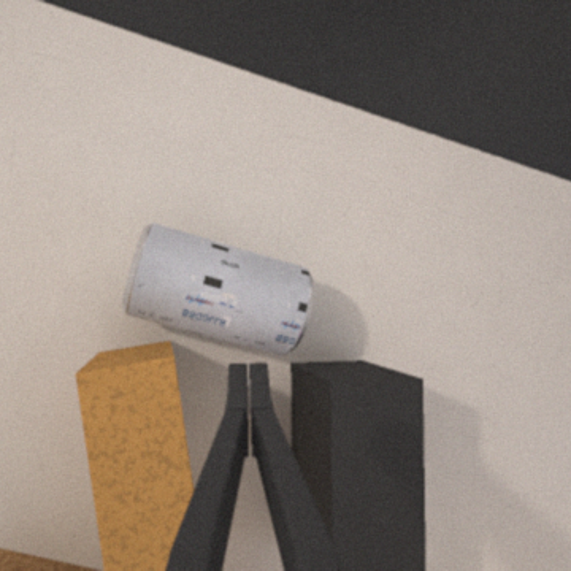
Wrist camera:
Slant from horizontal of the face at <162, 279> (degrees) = 8
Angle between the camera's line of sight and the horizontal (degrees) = 74
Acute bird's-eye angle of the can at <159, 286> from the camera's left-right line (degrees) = 15
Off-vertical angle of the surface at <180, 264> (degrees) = 75
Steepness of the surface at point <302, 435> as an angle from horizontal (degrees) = 90
